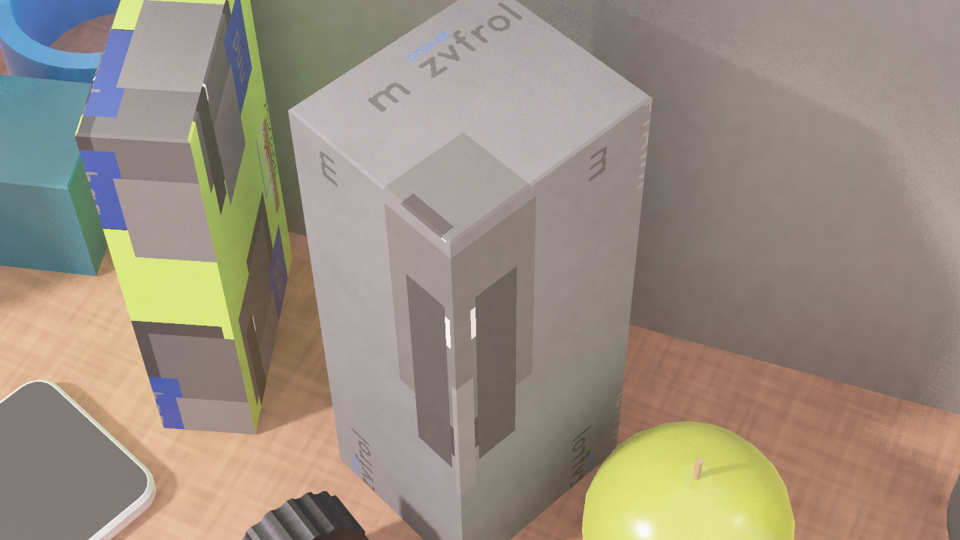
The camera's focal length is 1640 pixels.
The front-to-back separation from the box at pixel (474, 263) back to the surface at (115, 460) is 15.7 centimeters.
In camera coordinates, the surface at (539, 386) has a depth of 52.9 centimeters.
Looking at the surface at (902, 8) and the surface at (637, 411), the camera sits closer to the surface at (902, 8).
